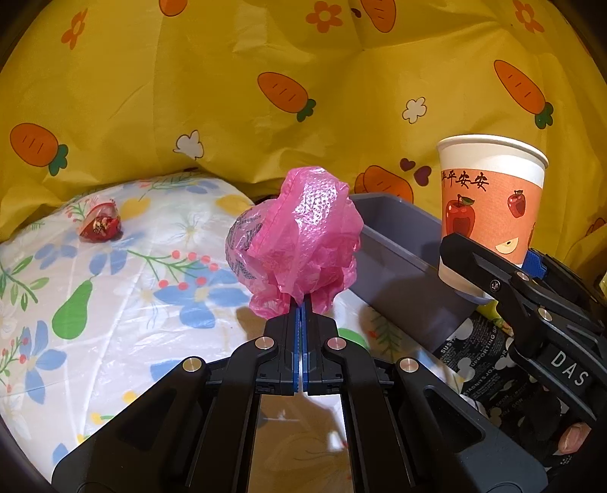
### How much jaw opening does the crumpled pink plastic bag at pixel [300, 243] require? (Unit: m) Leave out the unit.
0.066

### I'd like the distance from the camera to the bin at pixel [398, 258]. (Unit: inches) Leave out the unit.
8.7

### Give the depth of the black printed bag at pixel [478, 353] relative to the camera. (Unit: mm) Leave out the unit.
331

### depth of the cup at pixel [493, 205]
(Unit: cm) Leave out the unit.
8.0

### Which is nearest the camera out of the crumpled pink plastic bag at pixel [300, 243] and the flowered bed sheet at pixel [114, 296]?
crumpled pink plastic bag

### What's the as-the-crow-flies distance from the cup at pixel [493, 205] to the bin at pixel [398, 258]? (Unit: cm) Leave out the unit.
14.5

